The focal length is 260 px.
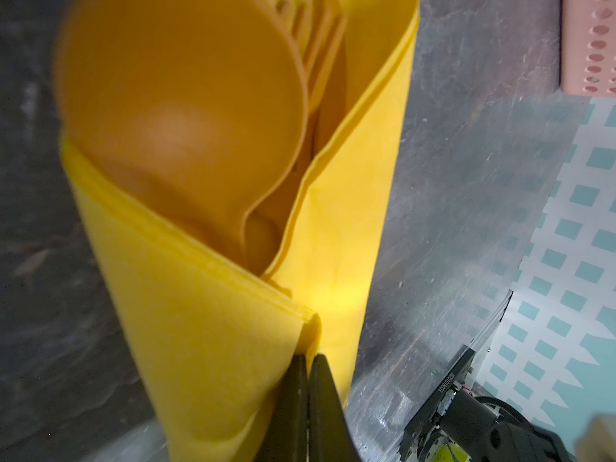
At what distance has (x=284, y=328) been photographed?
3.18 inches

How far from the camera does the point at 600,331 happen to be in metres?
0.475

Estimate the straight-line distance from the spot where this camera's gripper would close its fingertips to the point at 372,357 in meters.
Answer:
0.098

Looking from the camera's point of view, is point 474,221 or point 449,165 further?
point 474,221

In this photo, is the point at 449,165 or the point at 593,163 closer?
the point at 449,165

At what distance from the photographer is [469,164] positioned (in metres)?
0.171

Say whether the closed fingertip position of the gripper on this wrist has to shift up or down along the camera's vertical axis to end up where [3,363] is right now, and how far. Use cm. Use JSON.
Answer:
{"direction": "up", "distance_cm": 2.3}

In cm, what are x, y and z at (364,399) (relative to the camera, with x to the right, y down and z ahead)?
(4.1, 11.6, 19.5)

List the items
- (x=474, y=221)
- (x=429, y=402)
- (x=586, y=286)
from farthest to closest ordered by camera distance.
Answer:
1. (x=586, y=286)
2. (x=429, y=402)
3. (x=474, y=221)

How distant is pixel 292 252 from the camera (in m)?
0.077

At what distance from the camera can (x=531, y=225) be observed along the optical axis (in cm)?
43.4

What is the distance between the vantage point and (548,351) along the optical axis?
54.5 centimetres

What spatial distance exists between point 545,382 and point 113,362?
798 mm

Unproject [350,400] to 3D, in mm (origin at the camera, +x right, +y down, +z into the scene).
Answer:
(29, 107, 178)

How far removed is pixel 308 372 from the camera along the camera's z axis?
0.087 metres

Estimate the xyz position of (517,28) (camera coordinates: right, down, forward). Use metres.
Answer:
(0.120, -0.109, 0.145)

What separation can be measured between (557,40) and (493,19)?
0.423 ft

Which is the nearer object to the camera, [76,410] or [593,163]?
[76,410]

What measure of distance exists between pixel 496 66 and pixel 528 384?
0.721 metres

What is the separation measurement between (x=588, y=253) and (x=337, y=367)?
23.54 inches

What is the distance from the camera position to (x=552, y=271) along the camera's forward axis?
508mm

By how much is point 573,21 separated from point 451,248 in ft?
0.555

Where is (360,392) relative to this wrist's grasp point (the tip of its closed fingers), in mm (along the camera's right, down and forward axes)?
(38, 58, 89)

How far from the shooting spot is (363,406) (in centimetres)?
20.0

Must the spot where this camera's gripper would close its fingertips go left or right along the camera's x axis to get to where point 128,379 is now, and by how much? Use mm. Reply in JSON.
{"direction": "left", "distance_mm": 48}

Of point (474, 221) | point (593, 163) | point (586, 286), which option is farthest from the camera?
point (586, 286)

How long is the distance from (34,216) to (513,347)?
797 mm
